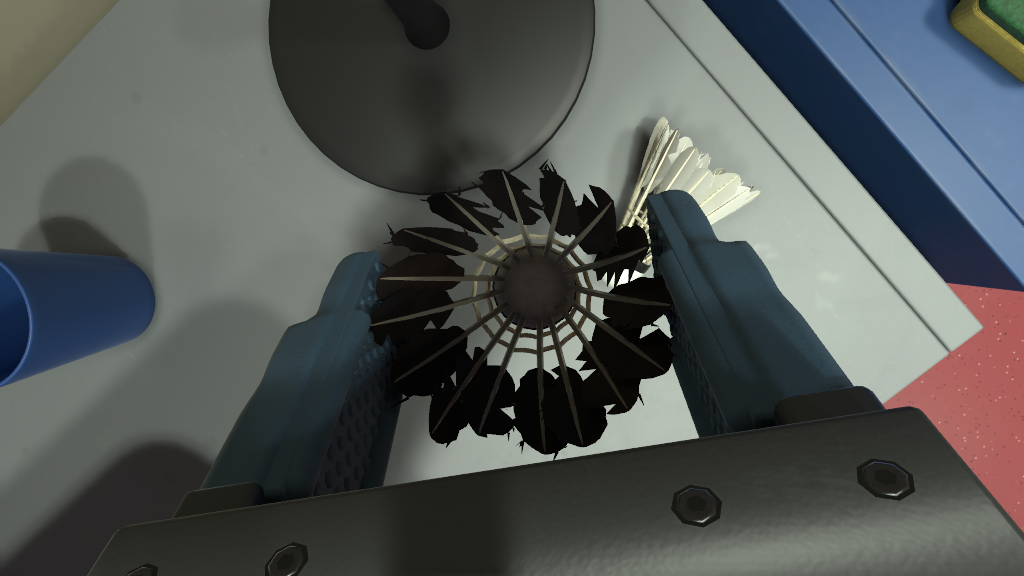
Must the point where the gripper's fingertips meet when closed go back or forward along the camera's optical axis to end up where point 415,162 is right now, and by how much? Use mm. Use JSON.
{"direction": "forward", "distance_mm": 207}

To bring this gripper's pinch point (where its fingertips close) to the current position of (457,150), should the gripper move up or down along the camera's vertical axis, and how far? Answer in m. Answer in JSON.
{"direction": "up", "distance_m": 0.078}

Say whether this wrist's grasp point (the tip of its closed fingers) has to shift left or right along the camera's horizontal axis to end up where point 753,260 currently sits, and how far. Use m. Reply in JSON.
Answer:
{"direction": "right", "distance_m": 0.042}

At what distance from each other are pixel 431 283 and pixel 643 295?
5.4 cm

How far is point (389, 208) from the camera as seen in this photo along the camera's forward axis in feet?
1.22

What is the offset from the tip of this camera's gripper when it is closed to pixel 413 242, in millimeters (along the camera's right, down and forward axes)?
(-25, -6, -12)

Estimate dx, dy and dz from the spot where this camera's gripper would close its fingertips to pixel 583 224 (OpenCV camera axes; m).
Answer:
(0.016, -0.011, -0.004)

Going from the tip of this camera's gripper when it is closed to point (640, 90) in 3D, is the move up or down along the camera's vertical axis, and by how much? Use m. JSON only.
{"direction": "up", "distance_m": 0.112}

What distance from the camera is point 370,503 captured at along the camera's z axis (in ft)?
0.22

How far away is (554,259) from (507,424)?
0.214ft

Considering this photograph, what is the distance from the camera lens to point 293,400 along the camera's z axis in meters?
0.10

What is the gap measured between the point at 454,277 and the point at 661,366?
0.06m

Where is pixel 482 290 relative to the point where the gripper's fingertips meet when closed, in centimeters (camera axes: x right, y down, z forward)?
(-2.0, 0.6, 21.6)

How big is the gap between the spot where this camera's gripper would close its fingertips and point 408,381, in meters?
0.04

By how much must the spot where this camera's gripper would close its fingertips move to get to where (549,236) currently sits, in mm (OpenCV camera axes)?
(9, -10, 15)

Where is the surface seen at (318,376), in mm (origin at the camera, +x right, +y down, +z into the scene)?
(-35, 16, 109)

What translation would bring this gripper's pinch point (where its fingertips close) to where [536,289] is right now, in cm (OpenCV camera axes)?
(0.6, 0.5, 4.1)

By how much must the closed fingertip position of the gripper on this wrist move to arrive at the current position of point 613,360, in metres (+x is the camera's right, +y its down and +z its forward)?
(0.022, 0.022, -0.011)

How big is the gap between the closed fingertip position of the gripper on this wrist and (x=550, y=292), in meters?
0.04

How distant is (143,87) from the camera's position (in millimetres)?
378
